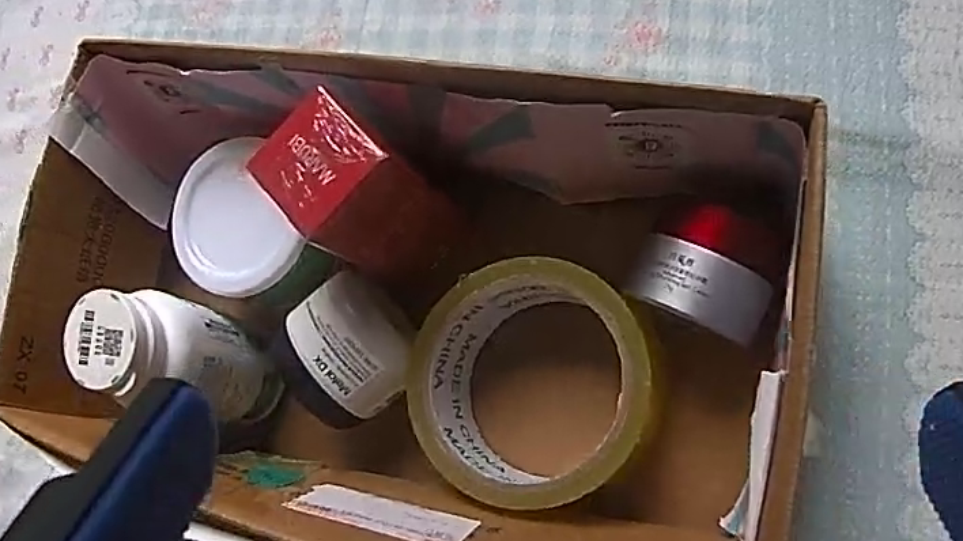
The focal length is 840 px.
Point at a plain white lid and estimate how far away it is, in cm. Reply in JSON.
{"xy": [229, 237], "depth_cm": 32.7}
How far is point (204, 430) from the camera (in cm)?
10.6
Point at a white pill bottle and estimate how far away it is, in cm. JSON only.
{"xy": [154, 332], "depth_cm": 27.1}
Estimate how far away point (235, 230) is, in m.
0.327
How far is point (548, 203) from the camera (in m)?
0.352
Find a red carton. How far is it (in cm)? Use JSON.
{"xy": [351, 181], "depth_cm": 27.1}
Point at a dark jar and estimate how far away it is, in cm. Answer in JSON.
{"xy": [344, 345], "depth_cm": 30.7}
